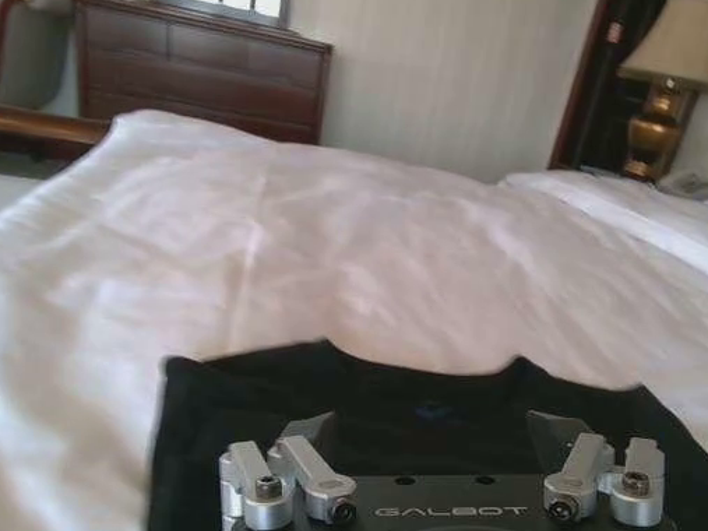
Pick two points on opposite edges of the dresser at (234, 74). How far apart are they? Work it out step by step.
Real span ≈ 113.4 cm
Endpoints: (77, 53), (325, 87)
Span in pixels = √((325 - 77)² + (87 - 53)²) = 250 px
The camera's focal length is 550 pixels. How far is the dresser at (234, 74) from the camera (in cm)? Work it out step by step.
Distance from the camera = focal length × real span / span in pixels = 550 × 113.4 / 250 = 249.5 cm
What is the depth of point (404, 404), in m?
0.432
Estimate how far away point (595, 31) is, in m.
3.275
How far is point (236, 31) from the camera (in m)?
2.591
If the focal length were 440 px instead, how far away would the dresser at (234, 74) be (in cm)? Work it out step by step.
Distance from the camera = focal length × real span / span in pixels = 440 × 113.4 / 250 = 199.6 cm
